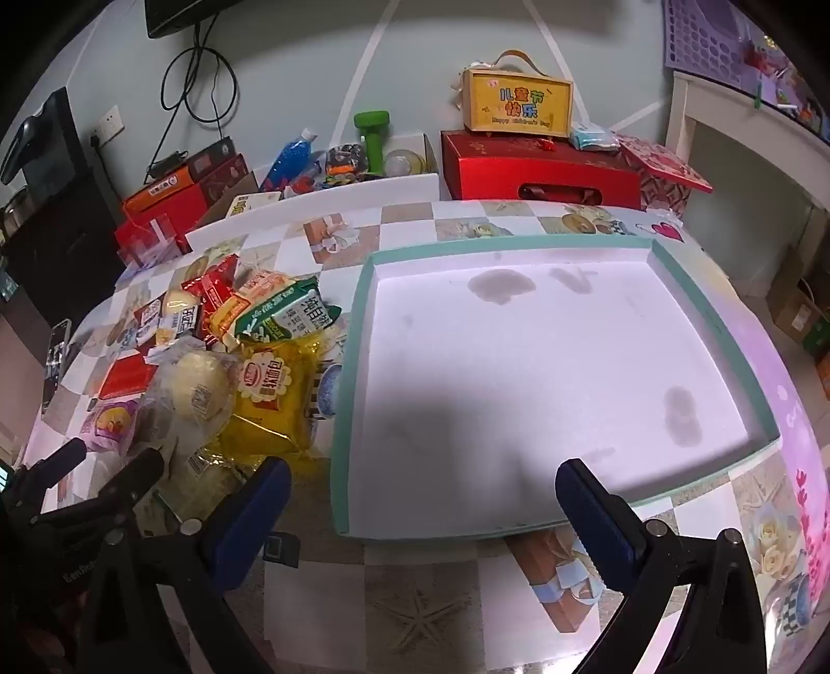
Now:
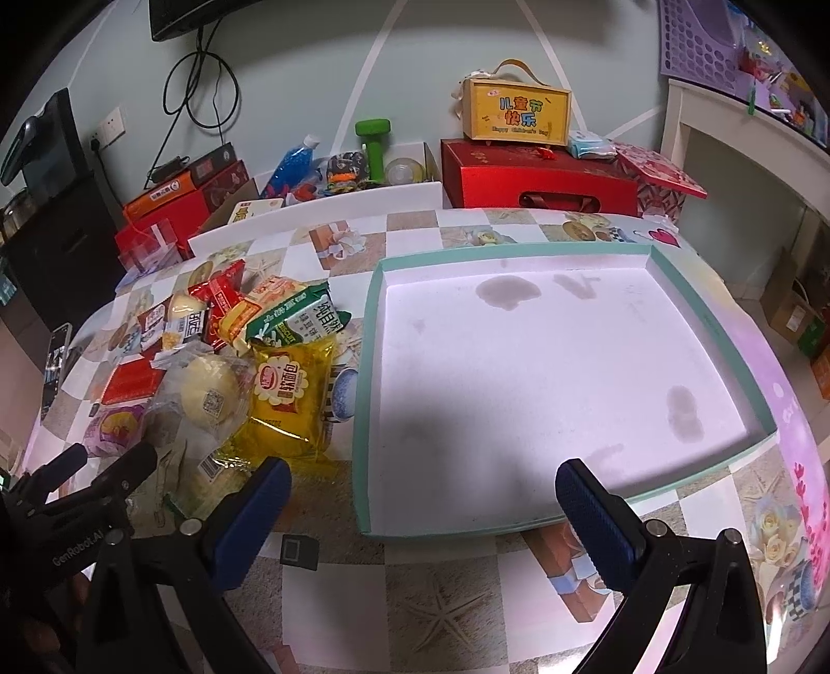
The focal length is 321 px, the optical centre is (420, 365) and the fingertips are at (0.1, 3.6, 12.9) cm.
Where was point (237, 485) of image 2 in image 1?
[222, 481]
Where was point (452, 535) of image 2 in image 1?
[430, 539]
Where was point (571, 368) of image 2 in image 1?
[564, 366]
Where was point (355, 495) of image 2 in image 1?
[334, 494]
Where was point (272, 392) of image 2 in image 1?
[254, 389]
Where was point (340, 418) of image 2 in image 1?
[325, 414]
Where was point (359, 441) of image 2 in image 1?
[340, 439]
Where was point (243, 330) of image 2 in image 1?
[232, 325]
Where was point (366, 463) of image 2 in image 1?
[347, 461]
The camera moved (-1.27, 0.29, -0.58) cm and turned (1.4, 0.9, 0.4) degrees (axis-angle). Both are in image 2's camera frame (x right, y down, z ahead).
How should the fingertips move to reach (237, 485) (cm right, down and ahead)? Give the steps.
Same point in image 1: (222, 481)
Lens distortion: too large to triangulate
Estimated depth ≈ 15.9 cm
Right of the camera ≈ -10.9 cm
Down from the camera ≈ 7.1 cm
From the fingertips = (right, down, depth) − fingertips = (-10.9, 7.1, 15.9) − (0.1, 3.6, 12.9) = (-11.0, 3.5, 3.0) cm
Between the fingers? no
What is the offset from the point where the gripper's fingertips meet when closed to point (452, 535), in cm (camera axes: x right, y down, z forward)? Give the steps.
Same point in image 1: (430, 539)
Lens distortion: too large to triangulate
Estimated depth ≈ 14.4 cm
Right of the camera ≈ 1.6 cm
Down from the camera ≈ 8.5 cm
From the fingertips = (right, down, depth) − fingertips = (1.6, 8.5, 14.4) − (0.1, 3.6, 12.9) = (1.5, 4.9, 1.5) cm
Between the fingers? no
